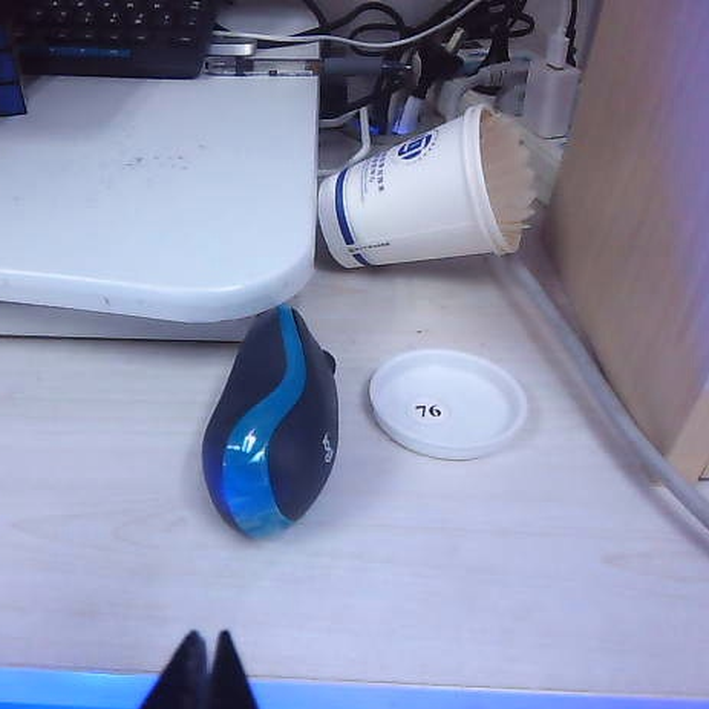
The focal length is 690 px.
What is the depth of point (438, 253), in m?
0.367
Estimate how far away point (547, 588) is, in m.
0.248
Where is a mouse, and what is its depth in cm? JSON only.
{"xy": [271, 432], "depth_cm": 23.9}
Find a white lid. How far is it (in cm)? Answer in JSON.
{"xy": [447, 405], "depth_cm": 31.7}
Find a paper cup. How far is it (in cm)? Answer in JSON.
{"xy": [411, 202], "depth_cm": 35.1}
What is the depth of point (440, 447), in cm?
28.9
